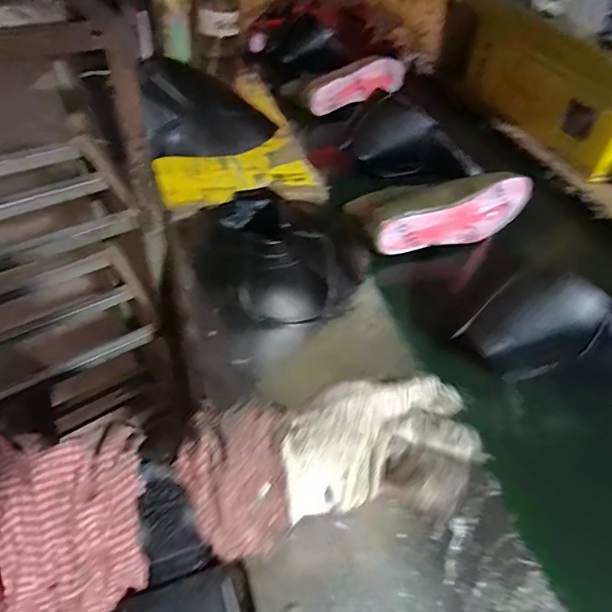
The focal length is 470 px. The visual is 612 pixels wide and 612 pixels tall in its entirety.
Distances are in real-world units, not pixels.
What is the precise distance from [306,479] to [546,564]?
1.477 feet

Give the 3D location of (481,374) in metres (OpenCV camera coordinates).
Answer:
(0.202, 0.079, 0.538)

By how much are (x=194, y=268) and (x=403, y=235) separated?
281 millimetres

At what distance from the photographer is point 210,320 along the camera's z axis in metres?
0.515

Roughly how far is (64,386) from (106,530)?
0.527 m

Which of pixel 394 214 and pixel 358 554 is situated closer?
pixel 358 554

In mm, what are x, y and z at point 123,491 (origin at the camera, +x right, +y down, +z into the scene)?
(-107, 109, 274)

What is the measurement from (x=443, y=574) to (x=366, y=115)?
64.2 cm

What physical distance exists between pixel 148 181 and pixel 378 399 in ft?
1.325

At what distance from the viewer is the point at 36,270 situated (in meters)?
0.791

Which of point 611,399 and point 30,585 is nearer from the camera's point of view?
point 30,585

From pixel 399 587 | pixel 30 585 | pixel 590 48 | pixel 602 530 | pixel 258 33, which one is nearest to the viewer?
pixel 30 585

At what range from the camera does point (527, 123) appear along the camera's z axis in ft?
3.013

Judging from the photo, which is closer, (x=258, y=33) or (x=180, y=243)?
(x=180, y=243)

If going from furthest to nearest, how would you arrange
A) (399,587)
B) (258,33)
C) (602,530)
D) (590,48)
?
1. (258,33)
2. (590,48)
3. (602,530)
4. (399,587)

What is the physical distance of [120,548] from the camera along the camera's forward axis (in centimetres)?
26.5

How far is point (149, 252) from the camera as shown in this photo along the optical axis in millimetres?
631

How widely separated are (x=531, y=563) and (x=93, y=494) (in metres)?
0.331

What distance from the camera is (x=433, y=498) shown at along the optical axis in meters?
0.298

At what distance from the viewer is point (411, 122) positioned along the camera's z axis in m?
0.718

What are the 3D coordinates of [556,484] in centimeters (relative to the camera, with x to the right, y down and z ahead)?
(33.4, 23.8, 62.5)

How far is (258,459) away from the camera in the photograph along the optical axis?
0.294 m

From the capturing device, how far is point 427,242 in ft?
2.159
